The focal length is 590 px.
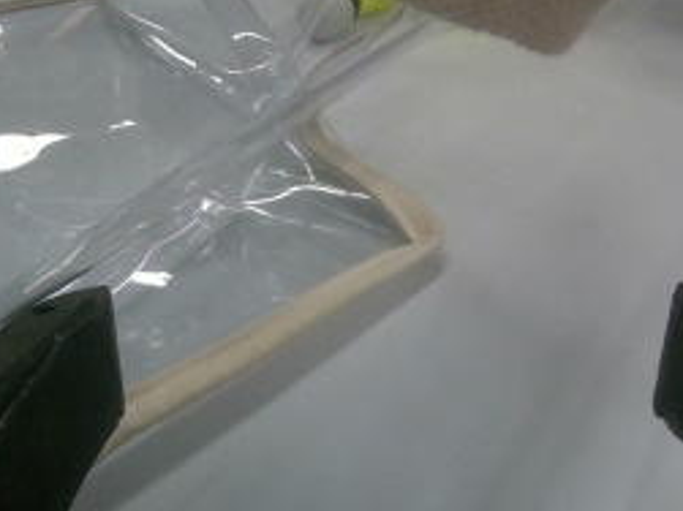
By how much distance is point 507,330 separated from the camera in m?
0.17

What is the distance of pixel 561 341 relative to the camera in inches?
6.75

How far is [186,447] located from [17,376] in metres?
0.08

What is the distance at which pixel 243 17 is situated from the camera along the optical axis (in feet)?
0.99

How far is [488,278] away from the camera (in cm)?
18.6

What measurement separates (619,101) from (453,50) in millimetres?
82

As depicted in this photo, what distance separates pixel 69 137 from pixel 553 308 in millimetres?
177

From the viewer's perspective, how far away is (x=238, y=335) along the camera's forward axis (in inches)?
5.52

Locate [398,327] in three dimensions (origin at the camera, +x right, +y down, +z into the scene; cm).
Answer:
(1.6, 2.1, 16.8)

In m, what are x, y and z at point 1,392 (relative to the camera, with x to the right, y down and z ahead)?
(-0.036, 0.015, 0.061)

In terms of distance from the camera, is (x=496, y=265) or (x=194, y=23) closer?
(x=496, y=265)

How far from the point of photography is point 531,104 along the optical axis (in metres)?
0.27

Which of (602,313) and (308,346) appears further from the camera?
(602,313)

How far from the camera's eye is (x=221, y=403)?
0.14 metres

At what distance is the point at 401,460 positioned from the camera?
13.9 cm

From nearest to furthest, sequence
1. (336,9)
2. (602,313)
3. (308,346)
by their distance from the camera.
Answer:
(308,346), (602,313), (336,9)

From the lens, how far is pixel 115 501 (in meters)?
0.12

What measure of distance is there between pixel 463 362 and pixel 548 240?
0.214 ft

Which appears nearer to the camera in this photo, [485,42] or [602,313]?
[602,313]

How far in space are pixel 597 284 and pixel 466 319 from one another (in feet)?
0.16

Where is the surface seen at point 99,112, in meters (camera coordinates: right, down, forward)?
(-0.094, -0.055, 0.227)

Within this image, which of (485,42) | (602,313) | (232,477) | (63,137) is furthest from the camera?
(485,42)

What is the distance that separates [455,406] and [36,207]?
0.14 metres
